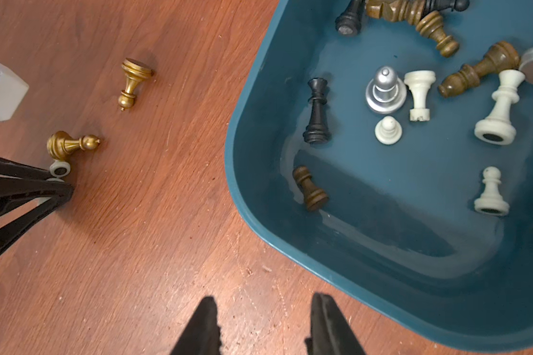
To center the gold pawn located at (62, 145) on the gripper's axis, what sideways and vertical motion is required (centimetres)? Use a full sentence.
The alignment correction needed for the gold pawn located at (62, 145) in the tool frame is 18.6 centimetres left and 4.6 centimetres down.
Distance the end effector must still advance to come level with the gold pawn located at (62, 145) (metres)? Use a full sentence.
Along where the gripper points, the separation between its tips and the gold pawn located at (62, 145) is 0.185 metres.
